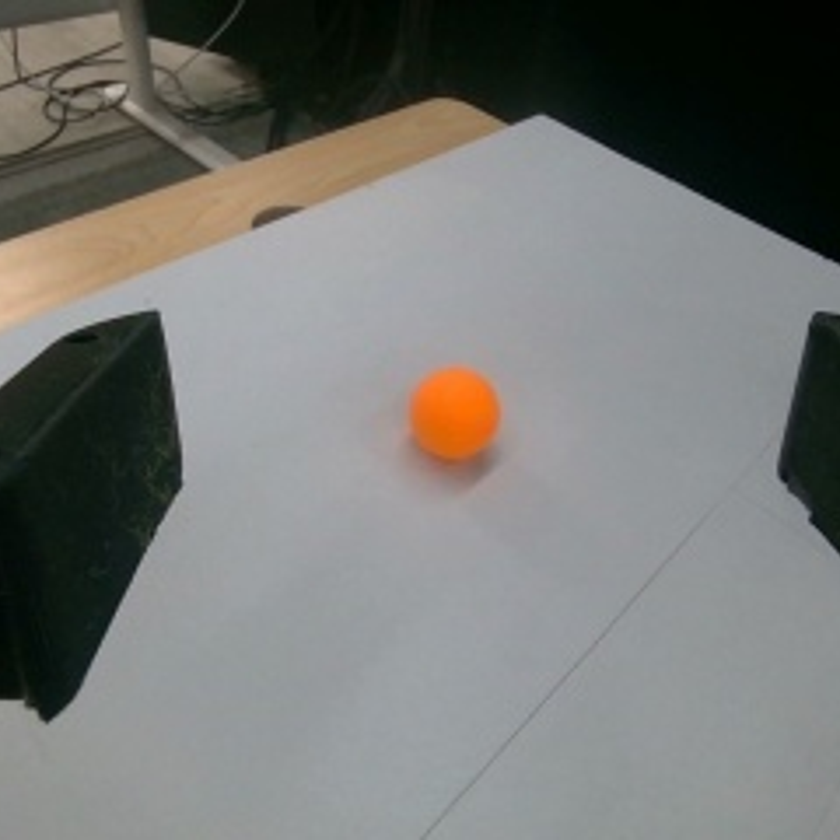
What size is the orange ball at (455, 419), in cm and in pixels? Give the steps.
True span ~ 3.9 cm
Edge pixels: (455, 369), (455, 460)
Span in the image = 460 - 369 = 91 px
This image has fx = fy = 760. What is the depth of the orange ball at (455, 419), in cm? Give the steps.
Distance = focal length * true span / span in the image = 760 * 3.9 / 91 = 32.6 cm
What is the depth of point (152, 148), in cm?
185.7
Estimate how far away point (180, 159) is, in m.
1.838
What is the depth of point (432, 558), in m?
0.304
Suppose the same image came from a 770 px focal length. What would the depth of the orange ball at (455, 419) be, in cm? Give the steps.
Distance = focal length * true span / span in the image = 770 * 3.9 / 91 = 33.0 cm
